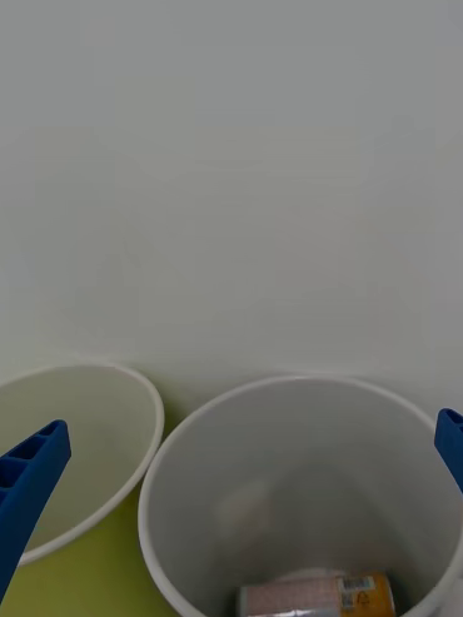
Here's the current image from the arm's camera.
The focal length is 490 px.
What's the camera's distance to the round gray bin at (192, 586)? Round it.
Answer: Somewhere near 36 cm.
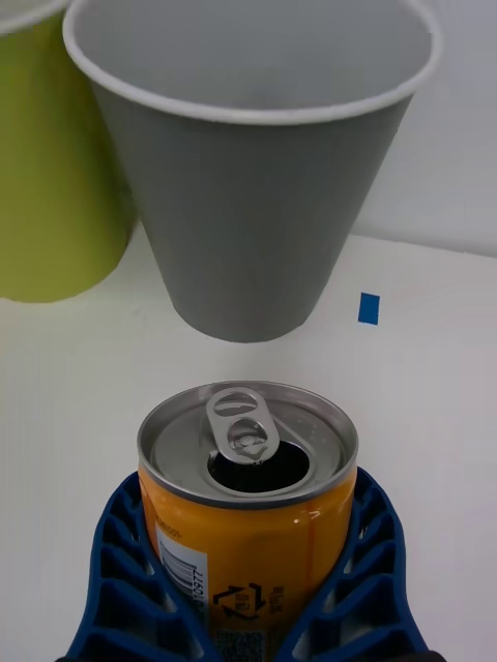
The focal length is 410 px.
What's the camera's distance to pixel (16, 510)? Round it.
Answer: Somewhere near 29 cm.
